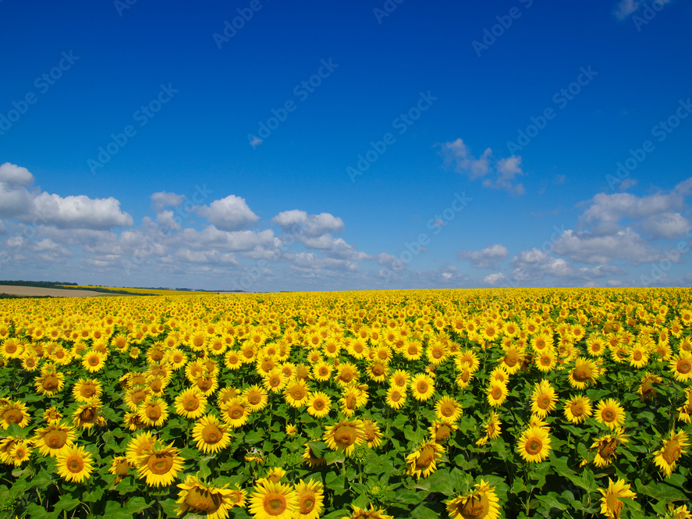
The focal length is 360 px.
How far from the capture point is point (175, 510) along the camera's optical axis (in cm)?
307

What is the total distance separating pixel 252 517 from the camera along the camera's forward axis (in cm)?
317

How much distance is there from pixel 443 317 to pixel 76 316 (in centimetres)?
1135

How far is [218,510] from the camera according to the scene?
3.03m

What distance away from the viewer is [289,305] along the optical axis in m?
18.2

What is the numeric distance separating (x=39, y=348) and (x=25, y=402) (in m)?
2.31

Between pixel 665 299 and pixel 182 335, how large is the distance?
22.9 metres

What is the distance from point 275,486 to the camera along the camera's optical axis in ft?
10.1

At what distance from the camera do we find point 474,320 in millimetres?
9621

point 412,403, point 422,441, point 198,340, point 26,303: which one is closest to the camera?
point 422,441

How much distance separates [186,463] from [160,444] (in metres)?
0.52

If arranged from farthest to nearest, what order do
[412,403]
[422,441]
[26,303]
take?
[26,303] > [412,403] > [422,441]

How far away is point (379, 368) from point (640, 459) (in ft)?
11.3

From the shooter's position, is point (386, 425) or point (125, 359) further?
point (125, 359)

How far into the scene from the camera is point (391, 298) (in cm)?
2445

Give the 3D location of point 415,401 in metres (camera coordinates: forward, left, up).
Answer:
(5.39, -1.04, -2.14)

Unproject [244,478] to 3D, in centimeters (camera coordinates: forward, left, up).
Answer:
(371, 106, -230)

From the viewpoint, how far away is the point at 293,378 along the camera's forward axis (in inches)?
218

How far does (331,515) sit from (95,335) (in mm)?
8133

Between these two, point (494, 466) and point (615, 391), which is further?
point (615, 391)

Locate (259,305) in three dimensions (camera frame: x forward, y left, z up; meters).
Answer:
(18.31, 4.48, -2.41)

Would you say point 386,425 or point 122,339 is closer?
point 386,425

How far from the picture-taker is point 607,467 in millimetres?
4181
